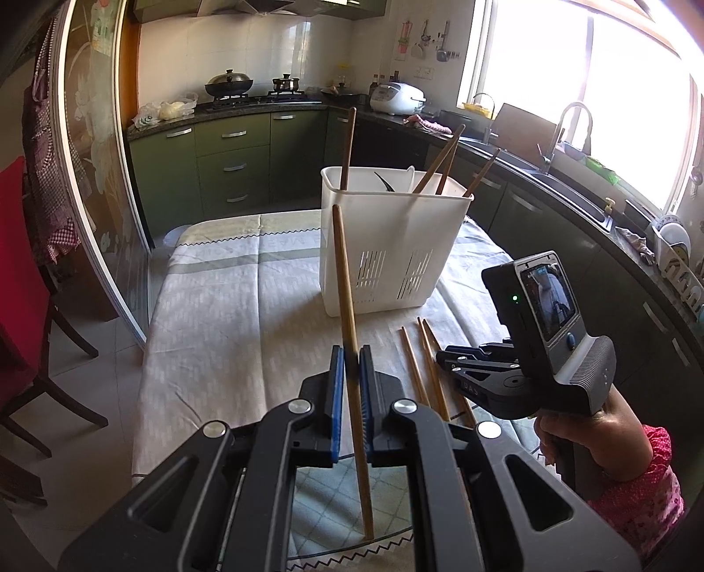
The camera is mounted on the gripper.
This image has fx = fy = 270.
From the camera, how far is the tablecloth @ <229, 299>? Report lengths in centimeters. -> 31.5 cm
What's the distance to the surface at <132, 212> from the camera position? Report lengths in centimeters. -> 110.5 cm
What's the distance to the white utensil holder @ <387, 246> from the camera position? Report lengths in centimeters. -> 25.3 cm
